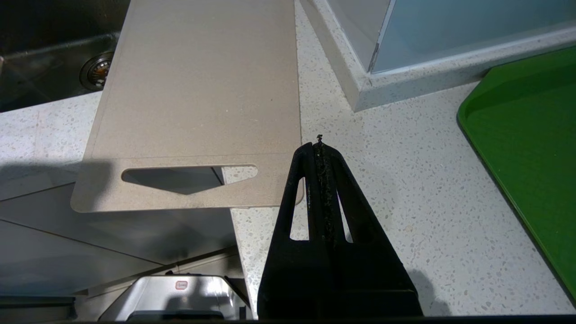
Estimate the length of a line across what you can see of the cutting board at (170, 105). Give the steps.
Physical size ≈ 26.2 cm
Edges: (99, 105), (299, 105)
Size in pixels = 299 − 99 = 200 px
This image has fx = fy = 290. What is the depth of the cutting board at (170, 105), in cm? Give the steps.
Distance from the camera = focal length × physical size ÷ size in pixels = 290 × 26.2 ÷ 200 = 38.0 cm
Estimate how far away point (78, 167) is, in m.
0.35
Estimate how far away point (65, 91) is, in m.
0.64
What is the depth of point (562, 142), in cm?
35.2
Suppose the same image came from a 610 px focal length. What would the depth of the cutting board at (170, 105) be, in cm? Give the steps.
Distance from the camera = focal length × physical size ÷ size in pixels = 610 × 26.2 ÷ 200 = 79.9 cm
